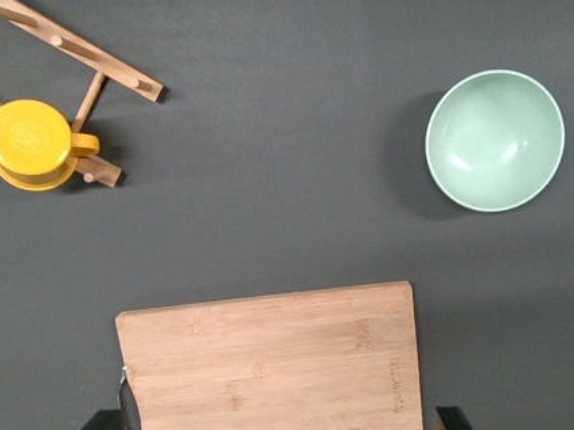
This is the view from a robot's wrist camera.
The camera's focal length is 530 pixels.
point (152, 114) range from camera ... 0.56 meters.
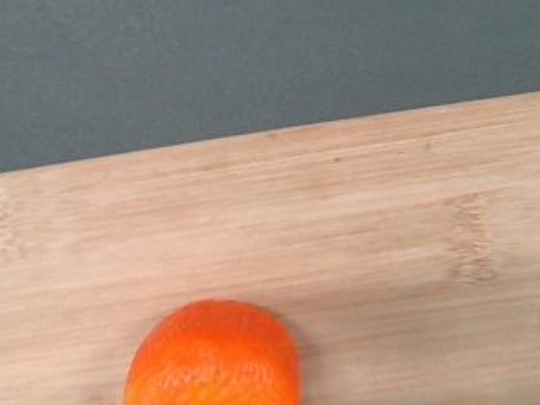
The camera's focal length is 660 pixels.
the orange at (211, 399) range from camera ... 0.21 meters.
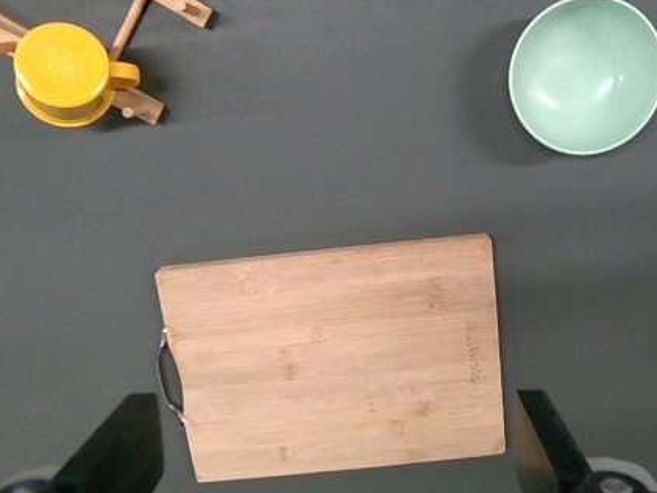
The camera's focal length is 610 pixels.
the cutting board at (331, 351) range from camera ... 0.62 meters.
